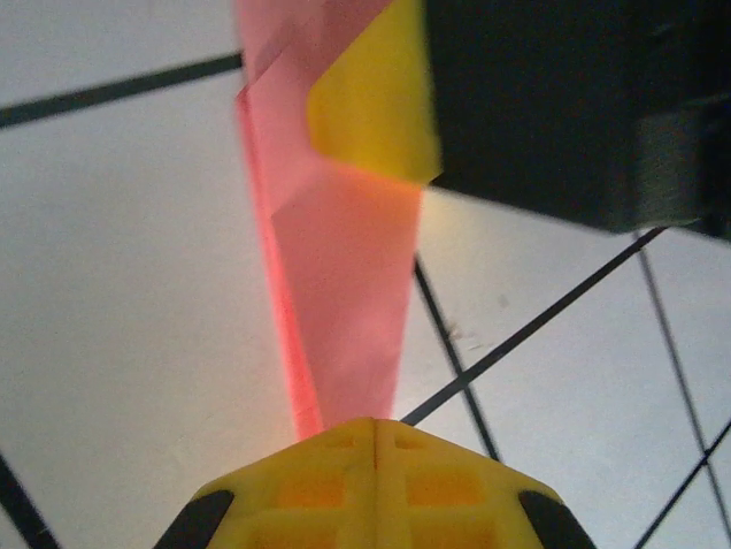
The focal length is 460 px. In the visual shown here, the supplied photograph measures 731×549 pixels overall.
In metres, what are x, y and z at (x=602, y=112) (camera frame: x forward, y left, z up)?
(0.067, -0.035, 0.024)

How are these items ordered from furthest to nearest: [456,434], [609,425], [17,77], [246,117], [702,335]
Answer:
[702,335]
[609,425]
[456,434]
[246,117]
[17,77]

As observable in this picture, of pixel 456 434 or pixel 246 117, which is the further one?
pixel 456 434

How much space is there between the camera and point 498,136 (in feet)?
0.249

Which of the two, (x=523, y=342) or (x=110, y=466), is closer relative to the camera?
(x=110, y=466)

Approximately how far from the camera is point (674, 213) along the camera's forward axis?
0.249 feet

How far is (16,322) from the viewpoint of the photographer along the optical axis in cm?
8.3

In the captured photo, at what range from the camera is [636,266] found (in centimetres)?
17.6

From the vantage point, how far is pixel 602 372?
6.46 inches

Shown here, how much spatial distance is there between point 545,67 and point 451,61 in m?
0.015

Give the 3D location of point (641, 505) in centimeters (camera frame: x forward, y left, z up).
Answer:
(17.3, -10.6, -8.9)

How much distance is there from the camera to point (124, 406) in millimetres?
91

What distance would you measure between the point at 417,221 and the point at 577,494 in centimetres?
11.2

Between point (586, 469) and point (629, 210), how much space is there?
121 mm

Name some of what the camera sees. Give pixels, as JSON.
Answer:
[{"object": "paper plane", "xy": [343, 286]}]

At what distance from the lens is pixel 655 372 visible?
7.10 inches

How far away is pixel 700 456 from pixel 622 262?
97 millimetres

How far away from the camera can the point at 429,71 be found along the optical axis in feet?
0.259
